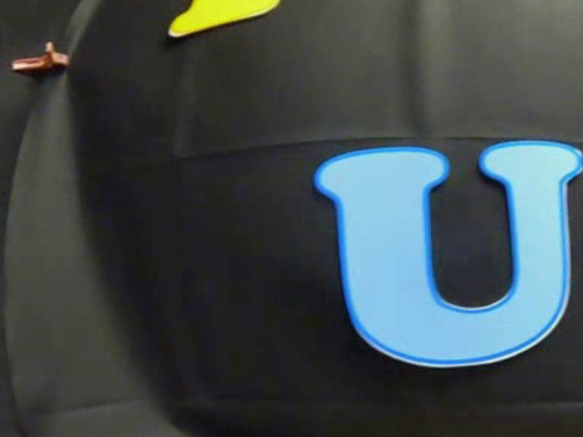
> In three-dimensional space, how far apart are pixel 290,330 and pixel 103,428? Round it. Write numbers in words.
thirty-four centimetres
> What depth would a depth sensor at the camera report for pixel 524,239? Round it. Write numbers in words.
fifty-four centimetres
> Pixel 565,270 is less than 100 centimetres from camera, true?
yes
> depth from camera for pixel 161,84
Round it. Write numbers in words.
seventy-three centimetres
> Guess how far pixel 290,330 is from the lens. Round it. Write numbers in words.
sixty-two centimetres
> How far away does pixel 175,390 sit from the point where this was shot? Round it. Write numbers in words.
sixty-seven centimetres
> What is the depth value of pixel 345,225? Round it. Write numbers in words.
sixty centimetres
